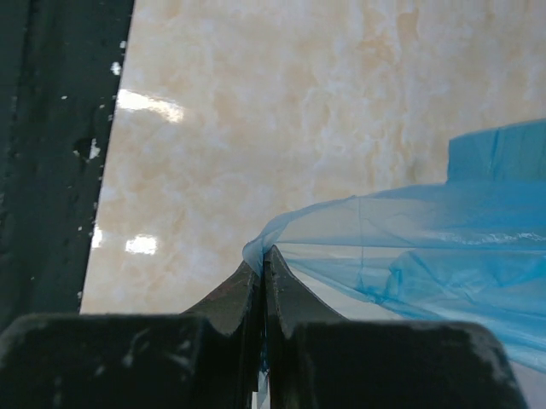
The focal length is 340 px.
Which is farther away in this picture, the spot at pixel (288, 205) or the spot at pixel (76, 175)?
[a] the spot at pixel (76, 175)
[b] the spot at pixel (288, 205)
[b]
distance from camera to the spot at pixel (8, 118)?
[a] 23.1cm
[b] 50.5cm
[a]
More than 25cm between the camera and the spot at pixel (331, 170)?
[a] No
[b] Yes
[b]
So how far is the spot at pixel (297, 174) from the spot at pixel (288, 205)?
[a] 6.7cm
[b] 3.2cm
[b]
